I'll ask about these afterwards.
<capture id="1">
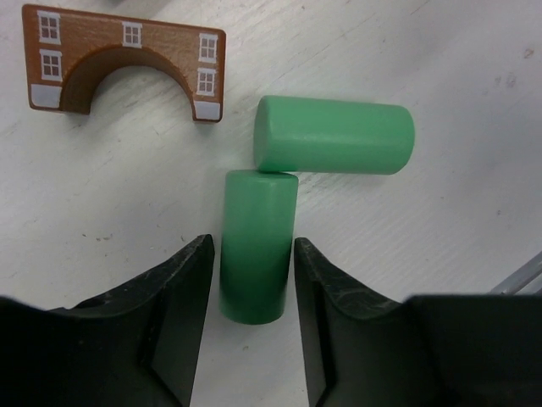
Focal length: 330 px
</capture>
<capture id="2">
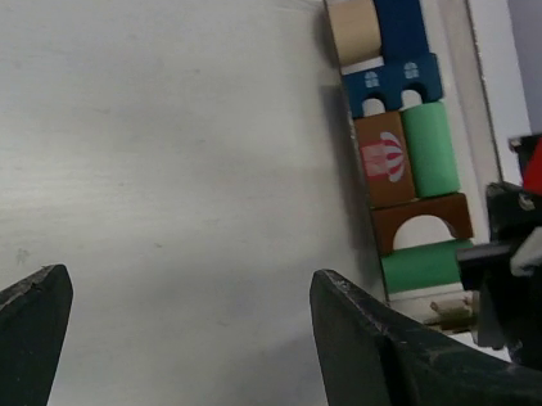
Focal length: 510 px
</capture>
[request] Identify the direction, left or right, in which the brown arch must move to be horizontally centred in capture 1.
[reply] right
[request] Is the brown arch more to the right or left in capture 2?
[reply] right
